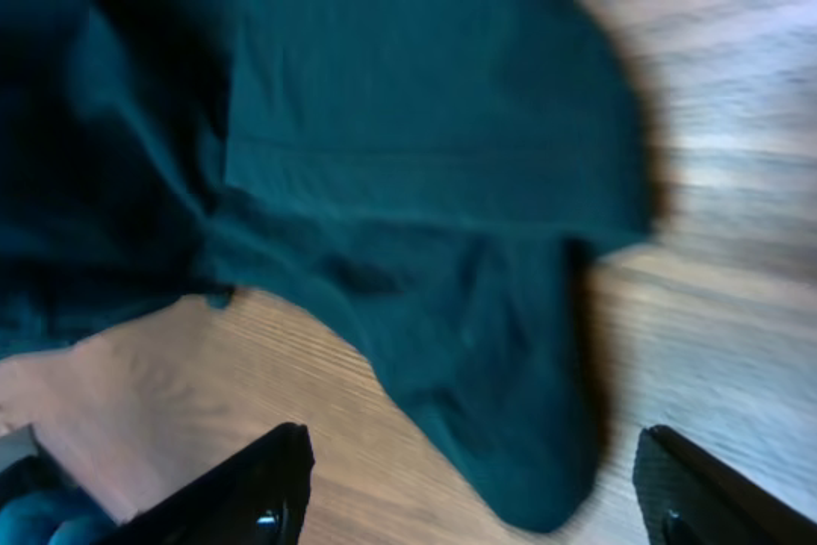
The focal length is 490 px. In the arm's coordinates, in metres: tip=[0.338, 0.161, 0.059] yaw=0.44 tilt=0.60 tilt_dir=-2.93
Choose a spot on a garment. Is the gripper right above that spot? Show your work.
Garment: pixel (363, 158)
Spot straight below the gripper: (602, 326)
Gap right in the image ~ -0.095 m
Gap up in the image ~ 0.047 m
Image right, in the arm's axes = (cos(yaw), sin(yaw)) = (cos(0.44), sin(0.44)) = (0.905, 0.426)
Image up, in the arm's axes = (-sin(yaw), cos(yaw)) = (-0.426, 0.905)
Move = gap right * image right + gap up * image up = -0.095 * (0.905, 0.426) + 0.047 * (-0.426, 0.905) = (-0.106, 0.002) m
Goal = tip + move = (0.338, 0.161) + (-0.106, 0.002) = (0.232, 0.163) m
Distance to move = sqrt((-0.106)**2 + 0.002**2) = 0.106 m
Lined up (within 0.02 m)? 0.106 >= 0.02, so no
